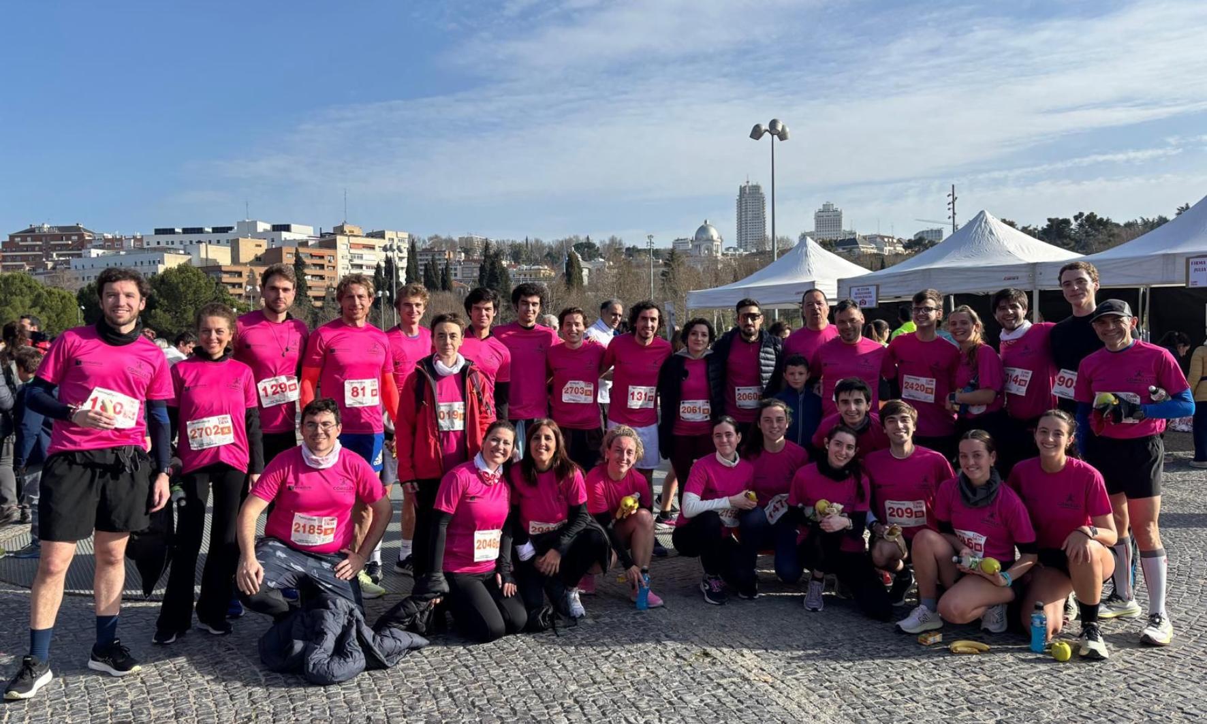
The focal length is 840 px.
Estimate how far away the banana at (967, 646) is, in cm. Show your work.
Endpoints: (949, 646), (989, 647)
True size ≈ 20.3 cm
Apparent size = √((989 − 949)² + (647 − 646)²) = 40 px
Depth = focal length × true size ÷ apparent size = 840 × 20.3 ÷ 40 = 426.3 cm
